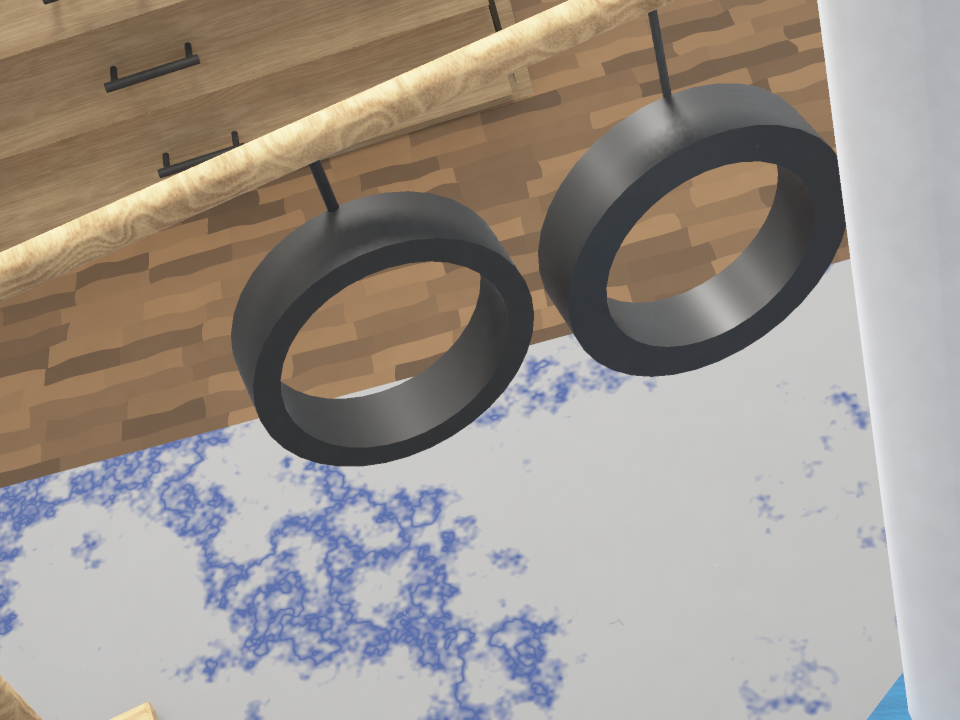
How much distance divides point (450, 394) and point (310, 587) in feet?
0.900

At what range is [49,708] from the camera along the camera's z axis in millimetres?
756

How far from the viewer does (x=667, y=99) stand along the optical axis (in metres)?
0.488

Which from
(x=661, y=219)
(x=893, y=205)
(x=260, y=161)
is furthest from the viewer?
(x=661, y=219)

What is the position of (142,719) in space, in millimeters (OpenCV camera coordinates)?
(-157, 167, 726)

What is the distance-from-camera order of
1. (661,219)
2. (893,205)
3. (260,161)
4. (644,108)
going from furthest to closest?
1. (661,219)
2. (644,108)
3. (260,161)
4. (893,205)

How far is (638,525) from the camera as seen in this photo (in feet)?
2.450

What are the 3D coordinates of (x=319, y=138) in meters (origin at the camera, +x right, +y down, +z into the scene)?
(-0.046, -0.063, 0.444)

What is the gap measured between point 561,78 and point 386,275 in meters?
0.357

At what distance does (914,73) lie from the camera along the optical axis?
24.1 cm

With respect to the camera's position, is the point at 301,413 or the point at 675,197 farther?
the point at 675,197

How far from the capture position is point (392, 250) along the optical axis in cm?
45.7

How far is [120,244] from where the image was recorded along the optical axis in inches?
17.41

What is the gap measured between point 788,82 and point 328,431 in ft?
4.674

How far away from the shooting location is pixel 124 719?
72.8cm

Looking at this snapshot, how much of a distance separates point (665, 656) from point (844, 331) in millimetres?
202

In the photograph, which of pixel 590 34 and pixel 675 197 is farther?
pixel 675 197

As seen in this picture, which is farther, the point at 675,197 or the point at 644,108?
the point at 675,197

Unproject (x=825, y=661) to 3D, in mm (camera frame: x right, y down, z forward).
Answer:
(150, 131, 681)

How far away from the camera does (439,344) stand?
1.689m

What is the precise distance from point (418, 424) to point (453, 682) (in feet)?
0.765

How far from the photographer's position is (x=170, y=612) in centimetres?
77.6

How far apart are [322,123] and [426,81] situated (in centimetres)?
3.2
